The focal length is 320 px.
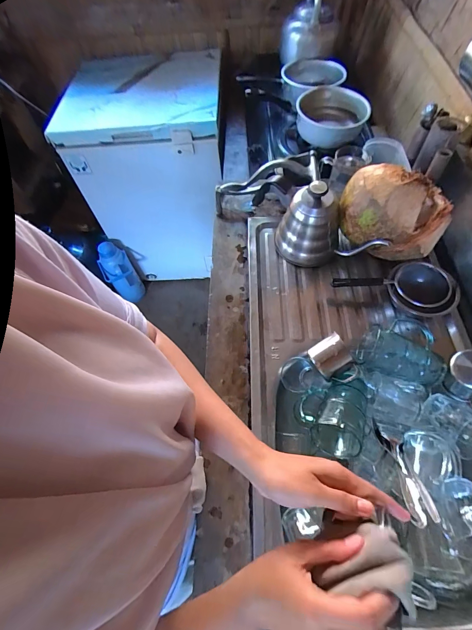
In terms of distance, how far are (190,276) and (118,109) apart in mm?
812

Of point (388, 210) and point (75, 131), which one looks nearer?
point (388, 210)

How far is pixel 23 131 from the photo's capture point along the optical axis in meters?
1.349

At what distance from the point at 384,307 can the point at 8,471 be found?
0.668 metres

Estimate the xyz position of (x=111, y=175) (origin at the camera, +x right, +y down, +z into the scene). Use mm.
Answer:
(-490, -546, 1243)

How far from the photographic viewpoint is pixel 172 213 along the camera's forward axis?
1402mm

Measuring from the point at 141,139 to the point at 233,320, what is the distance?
864 mm

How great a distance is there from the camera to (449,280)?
0.588 m

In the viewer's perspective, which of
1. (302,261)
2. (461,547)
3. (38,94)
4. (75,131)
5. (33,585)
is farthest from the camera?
(38,94)

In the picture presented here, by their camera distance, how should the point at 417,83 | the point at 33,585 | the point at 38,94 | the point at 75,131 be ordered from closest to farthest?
1. the point at 33,585
2. the point at 417,83
3. the point at 75,131
4. the point at 38,94

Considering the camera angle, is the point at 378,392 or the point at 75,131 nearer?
the point at 378,392

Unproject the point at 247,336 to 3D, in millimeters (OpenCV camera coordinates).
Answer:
(22, 41, 605)

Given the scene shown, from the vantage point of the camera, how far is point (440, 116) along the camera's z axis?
666mm

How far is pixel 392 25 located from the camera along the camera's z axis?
1099 millimetres

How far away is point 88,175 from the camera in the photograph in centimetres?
124.1

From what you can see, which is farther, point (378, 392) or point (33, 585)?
point (378, 392)

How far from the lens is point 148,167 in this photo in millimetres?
1210

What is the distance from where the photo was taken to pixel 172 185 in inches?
50.06

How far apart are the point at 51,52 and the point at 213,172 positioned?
79.5 centimetres

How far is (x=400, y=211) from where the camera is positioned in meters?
0.576

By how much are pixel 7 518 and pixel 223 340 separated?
0.459m

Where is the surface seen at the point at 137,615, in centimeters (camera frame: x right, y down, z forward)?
(-6.7, 20.4, 21.6)

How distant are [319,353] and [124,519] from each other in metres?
0.404
